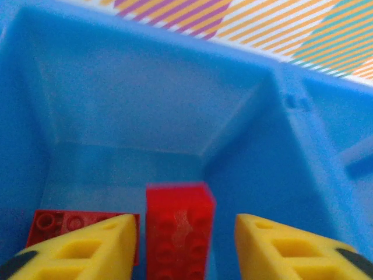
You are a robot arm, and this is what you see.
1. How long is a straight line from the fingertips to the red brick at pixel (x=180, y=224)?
Right now, the red brick at pixel (x=180, y=224) is 0.4 inches from the gripper tips.
